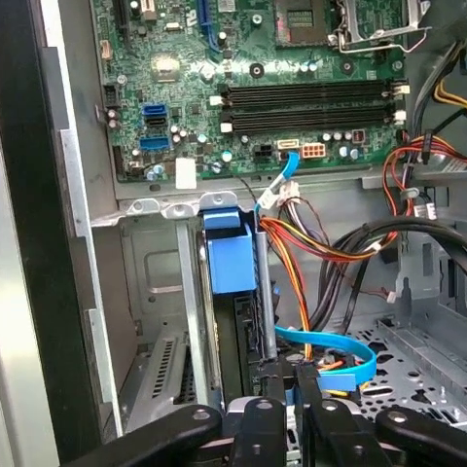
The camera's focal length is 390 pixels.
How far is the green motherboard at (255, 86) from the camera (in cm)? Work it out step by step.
True size ~ 23.6 cm
Endpoints: (103, 91), (394, 82)
Size in pixels = sqrt((394 - 103)**2 + (91 - 82)**2) = 291 px
Depth = focal length * true size / size in pixels = 390 * 23.6 / 291 = 31.6 cm
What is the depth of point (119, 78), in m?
0.30
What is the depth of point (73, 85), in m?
0.24
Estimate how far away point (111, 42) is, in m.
0.30
